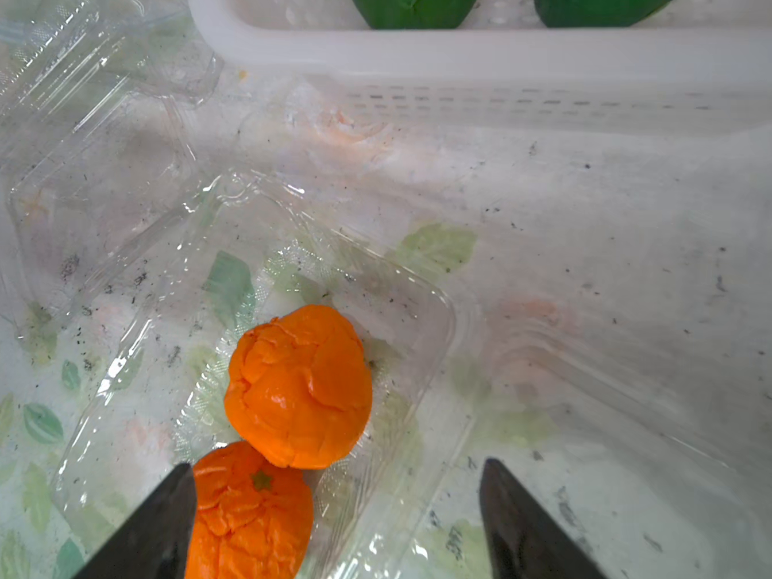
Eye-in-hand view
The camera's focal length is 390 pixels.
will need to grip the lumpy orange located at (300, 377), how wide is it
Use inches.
Somewhere near 2.5 inches.

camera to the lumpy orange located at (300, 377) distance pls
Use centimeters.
It's about 16.2 centimeters away.

